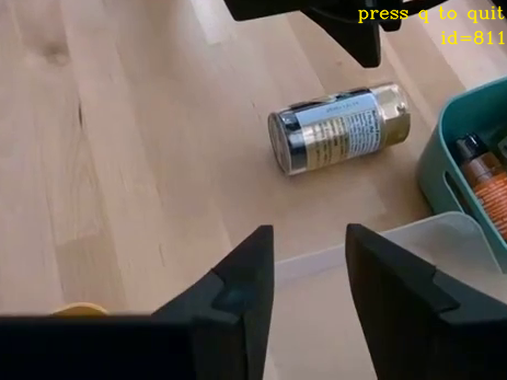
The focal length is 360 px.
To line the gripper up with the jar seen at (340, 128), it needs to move 4.4 centimetres to the right.
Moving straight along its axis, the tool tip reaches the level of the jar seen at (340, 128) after 19.0 centimetres.
